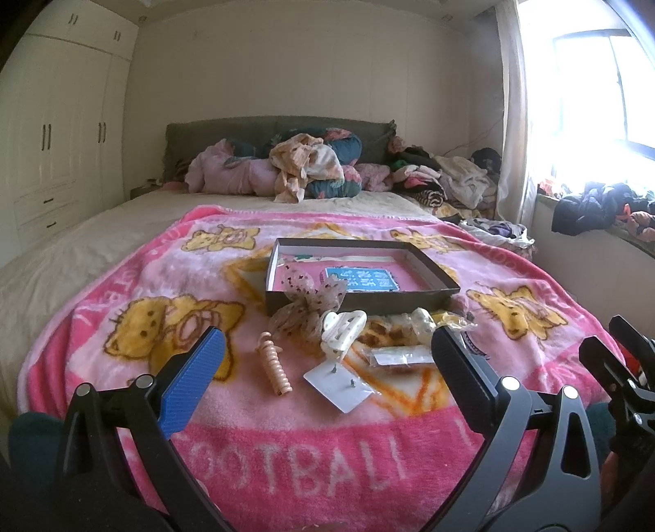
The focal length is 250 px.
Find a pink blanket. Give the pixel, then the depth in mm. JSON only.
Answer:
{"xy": [328, 446], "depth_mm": 170}

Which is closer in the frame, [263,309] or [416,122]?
[263,309]

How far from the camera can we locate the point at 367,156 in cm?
200.6

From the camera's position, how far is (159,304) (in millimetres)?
315

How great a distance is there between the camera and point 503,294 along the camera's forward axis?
0.425 metres

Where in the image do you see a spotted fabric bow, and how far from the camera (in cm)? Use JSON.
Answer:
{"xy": [307, 307], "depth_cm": 30.6}

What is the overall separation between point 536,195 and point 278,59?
255.2 centimetres

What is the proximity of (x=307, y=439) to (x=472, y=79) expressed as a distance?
3.050 meters

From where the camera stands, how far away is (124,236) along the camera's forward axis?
2.155 feet

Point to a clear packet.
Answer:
[399, 358]

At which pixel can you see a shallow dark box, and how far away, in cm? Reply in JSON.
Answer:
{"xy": [360, 303], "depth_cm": 33.8}

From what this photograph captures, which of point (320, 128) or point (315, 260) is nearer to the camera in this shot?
point (315, 260)

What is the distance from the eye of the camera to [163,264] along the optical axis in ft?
1.419

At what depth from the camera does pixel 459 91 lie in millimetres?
1940

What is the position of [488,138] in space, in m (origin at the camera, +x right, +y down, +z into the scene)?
(1.496, -1.121, 1.773)

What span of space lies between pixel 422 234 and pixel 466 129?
2.212 metres

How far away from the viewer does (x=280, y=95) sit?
77.15 inches

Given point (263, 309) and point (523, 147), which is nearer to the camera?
point (263, 309)

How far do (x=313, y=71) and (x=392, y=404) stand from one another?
255.0 centimetres

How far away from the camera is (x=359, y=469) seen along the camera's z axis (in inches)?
5.91

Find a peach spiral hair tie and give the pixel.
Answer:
(275, 368)

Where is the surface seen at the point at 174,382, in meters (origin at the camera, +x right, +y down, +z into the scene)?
(-0.050, 0.040, 0.065)

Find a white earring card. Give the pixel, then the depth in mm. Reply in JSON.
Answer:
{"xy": [338, 385], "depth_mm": 224}
